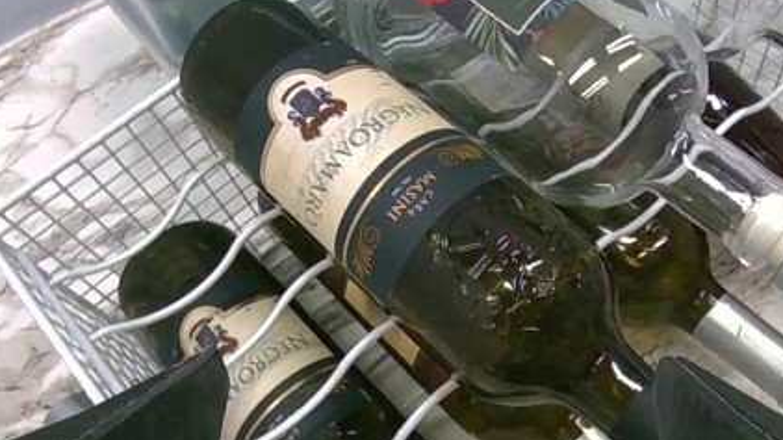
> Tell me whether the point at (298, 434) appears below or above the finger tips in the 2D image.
below
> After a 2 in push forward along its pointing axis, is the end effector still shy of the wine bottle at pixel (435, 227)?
yep
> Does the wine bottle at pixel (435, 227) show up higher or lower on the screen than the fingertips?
higher
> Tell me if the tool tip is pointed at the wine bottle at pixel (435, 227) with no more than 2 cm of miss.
nope
